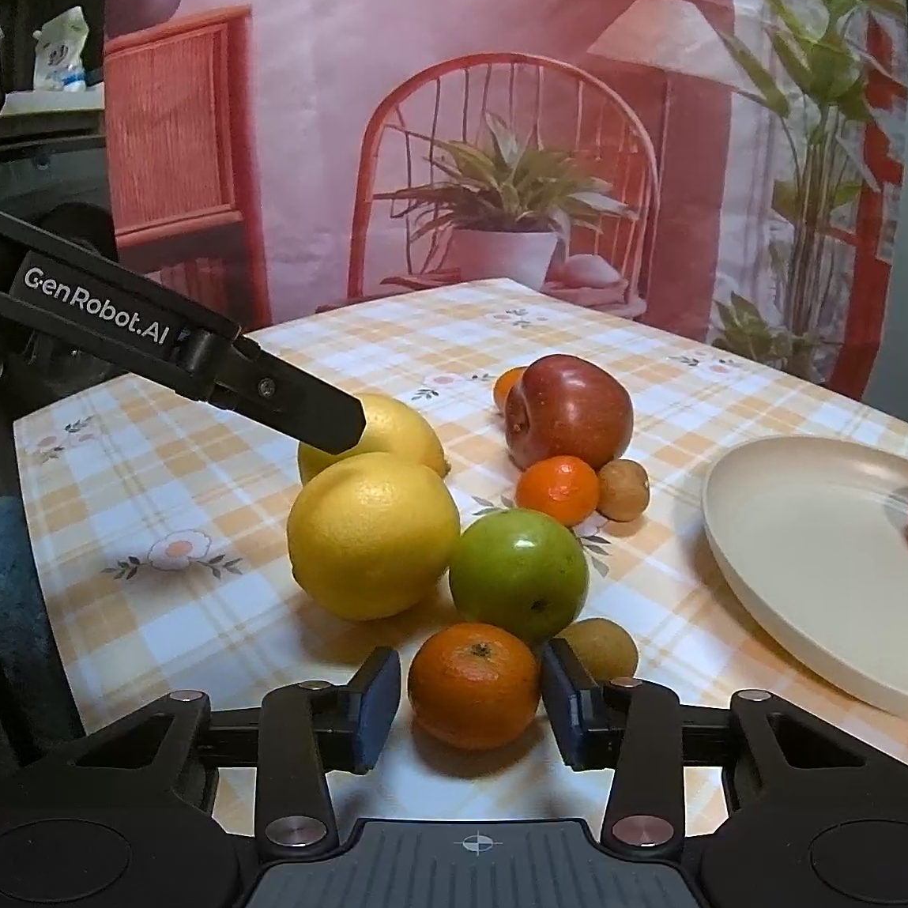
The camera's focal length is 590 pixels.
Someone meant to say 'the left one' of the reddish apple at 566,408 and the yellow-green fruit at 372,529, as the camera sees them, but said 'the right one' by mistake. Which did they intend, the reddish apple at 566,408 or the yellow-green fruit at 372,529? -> the yellow-green fruit
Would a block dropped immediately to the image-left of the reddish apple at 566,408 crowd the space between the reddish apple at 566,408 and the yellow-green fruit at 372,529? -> yes
